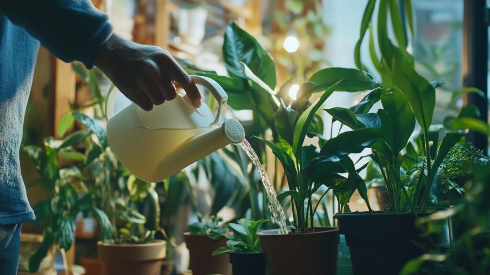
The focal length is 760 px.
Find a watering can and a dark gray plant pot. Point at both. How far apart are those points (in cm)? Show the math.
Watering can: pixel (170, 132), depth ≈ 141.6 cm
Dark gray plant pot: pixel (383, 240), depth ≈ 135.4 cm
Gap across the image ≈ 43.3 cm
Depth gap = 141.6 − 135.4 = 6.2 cm
Straight-line distance = √(gap across the image² + depth gap²) = √(43.3² + 6.2²) = 43.7 cm
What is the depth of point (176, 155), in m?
1.407
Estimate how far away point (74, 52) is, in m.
1.302
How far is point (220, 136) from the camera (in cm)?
137.2
